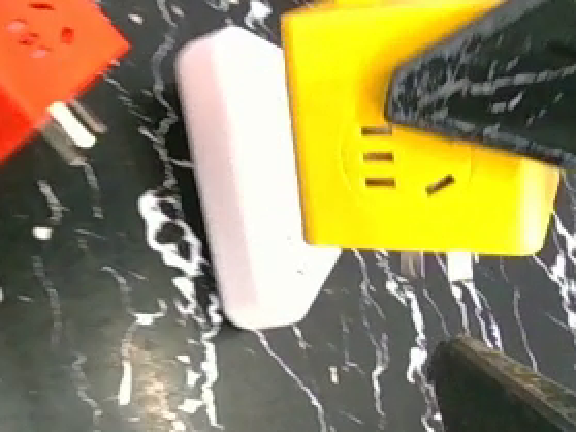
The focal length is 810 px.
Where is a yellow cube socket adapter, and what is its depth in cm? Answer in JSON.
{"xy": [387, 187], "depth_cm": 19.0}
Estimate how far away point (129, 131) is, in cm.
37.5
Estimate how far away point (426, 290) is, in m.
0.460
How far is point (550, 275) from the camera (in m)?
0.532
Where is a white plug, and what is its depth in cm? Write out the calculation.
Position in the image: (273, 271)
Opposite edges: (219, 31), (292, 324)
Size in the image = √((292 − 219)² + (324 − 31)²) = 302 px
Actual size ≈ 13.4 cm
Depth = focal length × actual size / size in the image = 810 × 13.4 / 302 = 35.9 cm
